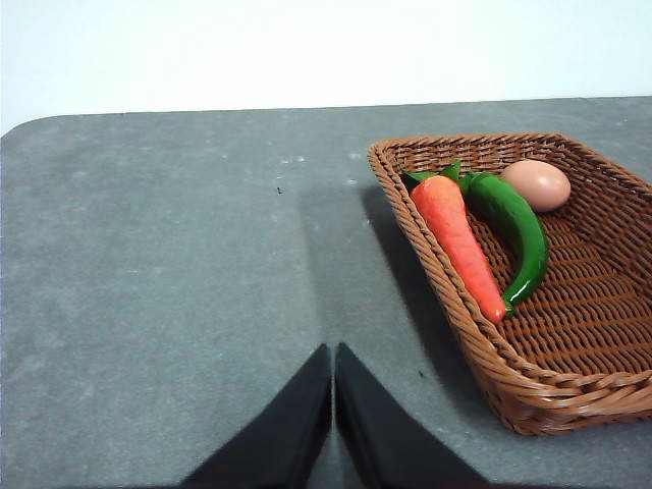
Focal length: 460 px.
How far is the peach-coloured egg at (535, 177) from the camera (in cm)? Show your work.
Real size ≈ 5.3 cm
Opposite edges: (519, 161), (561, 205)
Size in the image = √((561 - 519)² + (205 - 161)²) = 61 px
Depth = focal length × real size / size in the image = 460 × 5.3 / 61 = 40.0 cm
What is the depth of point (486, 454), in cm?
23.3
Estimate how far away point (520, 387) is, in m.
0.19
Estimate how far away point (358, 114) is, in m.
0.71
